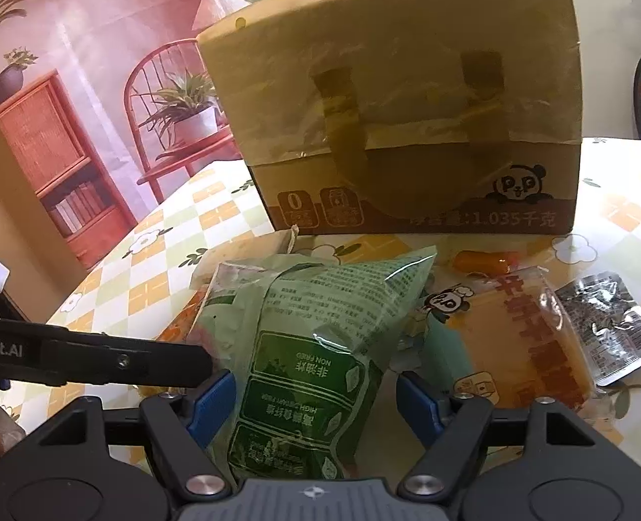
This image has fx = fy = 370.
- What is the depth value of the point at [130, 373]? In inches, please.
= 5.1
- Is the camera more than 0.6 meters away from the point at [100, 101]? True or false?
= true
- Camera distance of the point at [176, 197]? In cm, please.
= 60.0
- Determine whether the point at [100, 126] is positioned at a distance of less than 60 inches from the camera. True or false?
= true
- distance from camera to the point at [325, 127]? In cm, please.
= 28.3
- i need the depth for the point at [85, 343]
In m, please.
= 0.117
